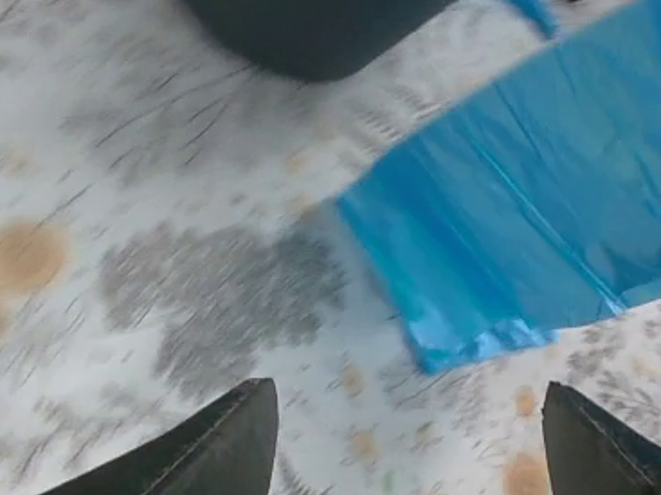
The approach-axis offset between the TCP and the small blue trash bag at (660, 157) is 6.8 centimetres.
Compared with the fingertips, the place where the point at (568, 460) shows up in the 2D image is lower.
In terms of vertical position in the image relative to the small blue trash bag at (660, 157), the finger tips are further down.
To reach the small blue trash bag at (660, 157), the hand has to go right.
